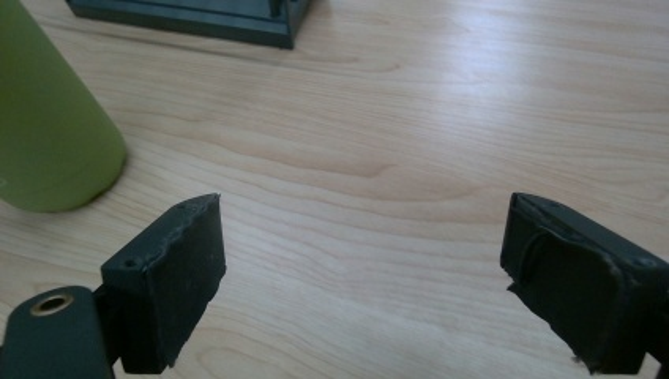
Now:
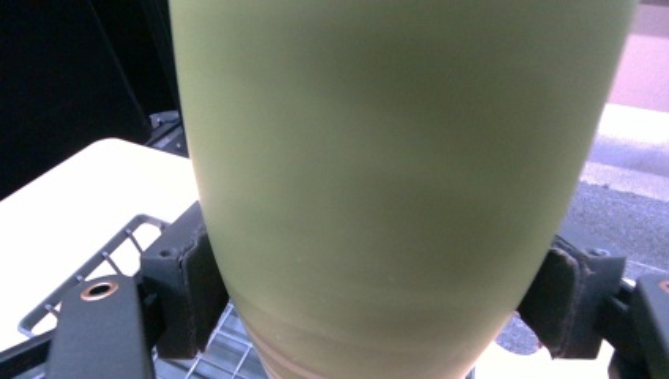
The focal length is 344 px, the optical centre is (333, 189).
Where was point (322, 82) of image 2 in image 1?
out of view
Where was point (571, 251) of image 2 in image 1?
on the gripper
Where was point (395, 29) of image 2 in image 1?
out of view
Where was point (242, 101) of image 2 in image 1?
out of view
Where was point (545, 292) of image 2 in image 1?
on the gripper
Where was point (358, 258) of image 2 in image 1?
out of view
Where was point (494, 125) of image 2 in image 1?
out of view
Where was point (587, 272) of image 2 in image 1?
moved
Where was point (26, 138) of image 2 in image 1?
out of view
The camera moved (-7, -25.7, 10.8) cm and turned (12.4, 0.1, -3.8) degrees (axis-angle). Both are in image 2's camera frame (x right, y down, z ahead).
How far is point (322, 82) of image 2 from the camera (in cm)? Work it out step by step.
In image 1: out of view, so can't triangulate
Depth ≈ 4.0 cm
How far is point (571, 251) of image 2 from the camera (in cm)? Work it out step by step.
In image 1: it moves with the camera, so can't triangulate
Depth ≈ 6.9 cm
